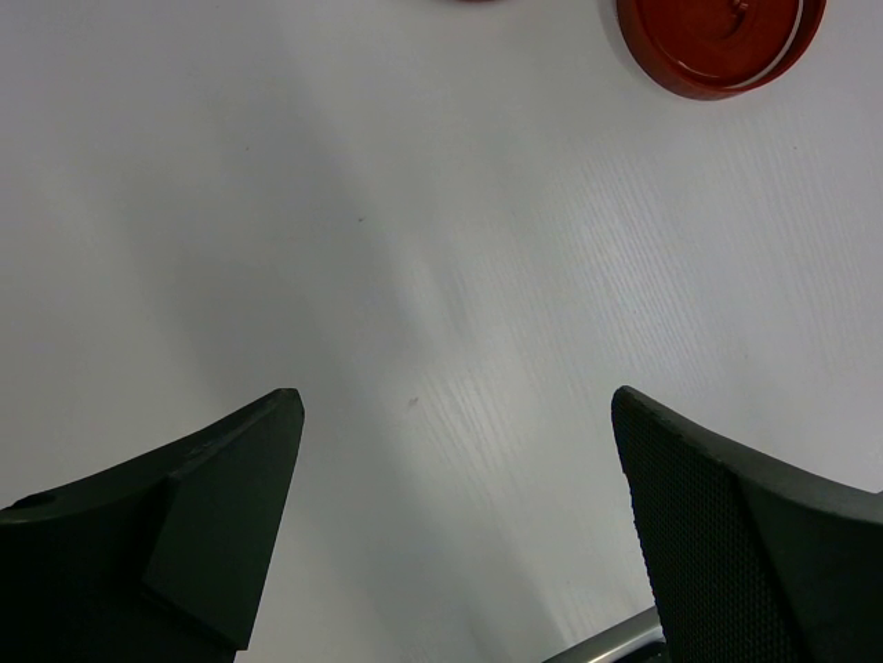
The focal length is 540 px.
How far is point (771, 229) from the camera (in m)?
0.328
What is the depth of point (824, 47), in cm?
31.9
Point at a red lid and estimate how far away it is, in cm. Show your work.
Pixel: (707, 49)
Opposite edges: (631, 49), (805, 49)
Span in the image = 805 - 631 = 174 px
True span ≈ 9.9 cm
Depth = focal length × true span / span in the image = 540 × 9.9 / 174 = 30.7 cm
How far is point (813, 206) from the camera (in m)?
0.330
